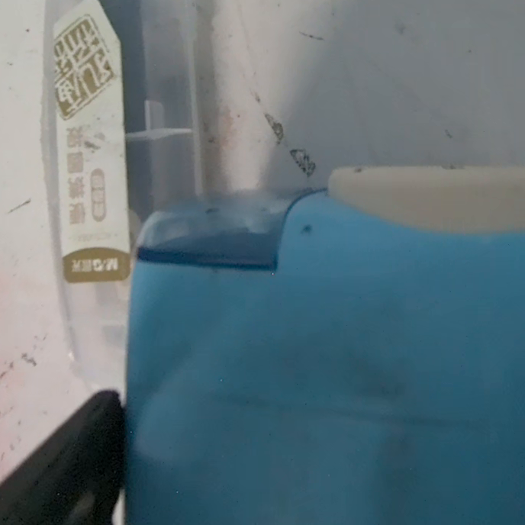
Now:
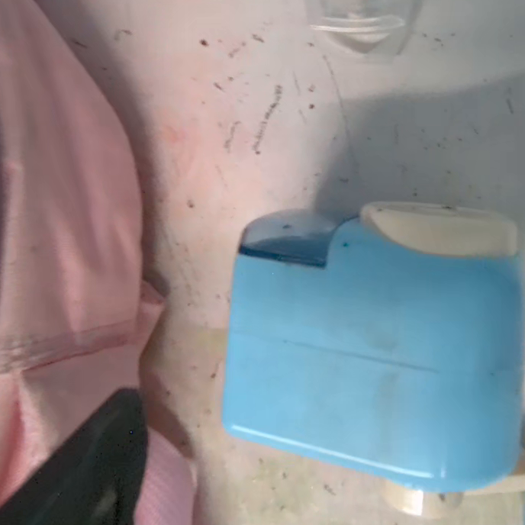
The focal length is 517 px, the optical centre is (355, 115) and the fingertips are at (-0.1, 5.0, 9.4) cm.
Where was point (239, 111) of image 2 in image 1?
[12, 462]
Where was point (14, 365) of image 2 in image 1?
out of view
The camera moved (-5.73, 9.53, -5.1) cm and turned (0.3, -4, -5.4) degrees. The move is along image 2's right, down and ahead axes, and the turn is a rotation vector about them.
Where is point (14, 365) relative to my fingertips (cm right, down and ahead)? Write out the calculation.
Same point in image 1: out of view, so can't triangulate
Depth by eye ≈ 16.5 cm
Right of the camera ≈ -11.0 cm
Down from the camera ≈ 7.5 cm
From the fingertips = (right, down, depth) − fingertips = (-11.0, 7.5, 16.5) − (-0.1, 5.0, 9.4) = (-10.9, 2.5, 7.1) cm
Between the fingers? no
